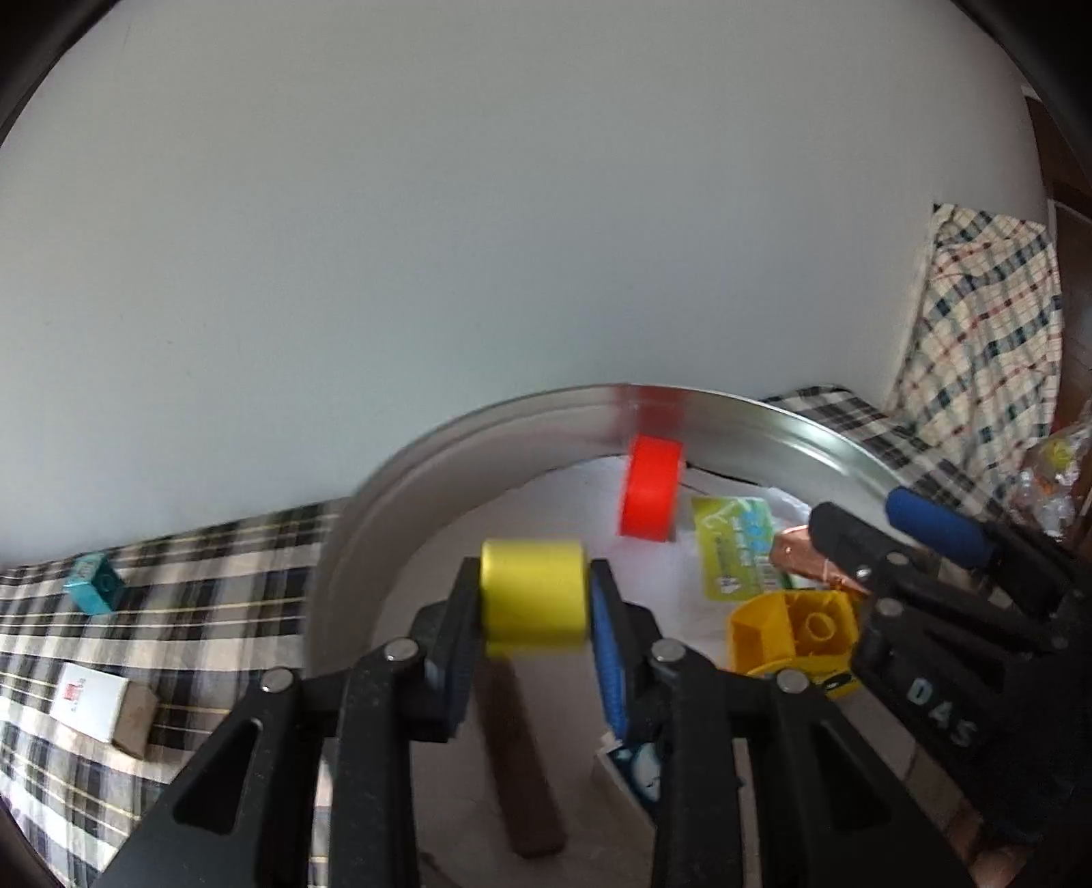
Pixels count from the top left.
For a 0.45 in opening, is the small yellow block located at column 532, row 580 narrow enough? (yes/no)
No.
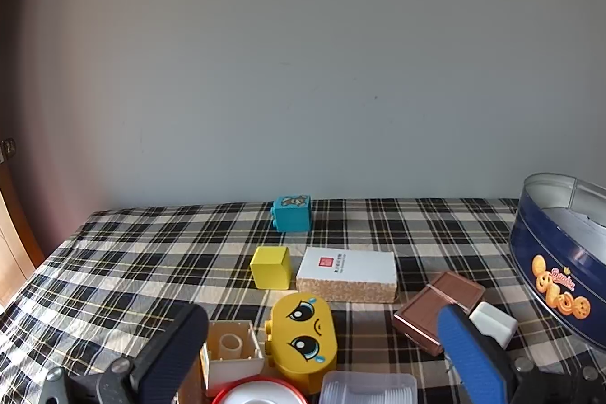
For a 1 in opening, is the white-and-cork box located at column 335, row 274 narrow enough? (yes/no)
No.
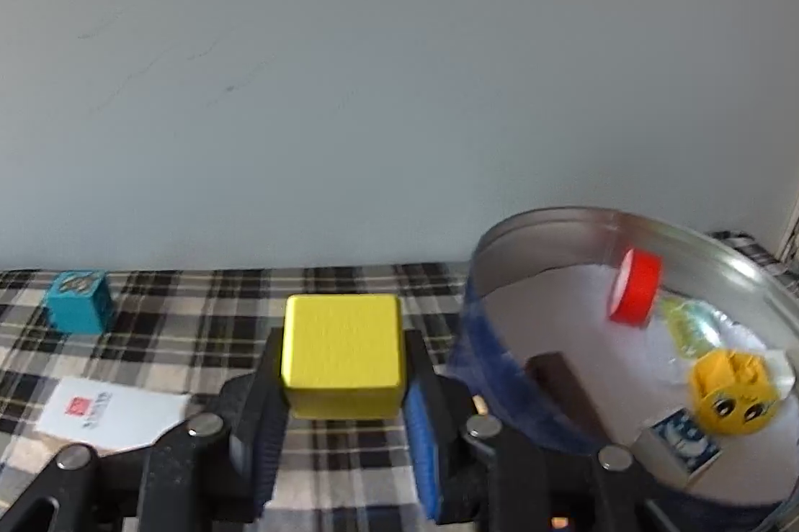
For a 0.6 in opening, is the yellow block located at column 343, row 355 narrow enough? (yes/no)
No.
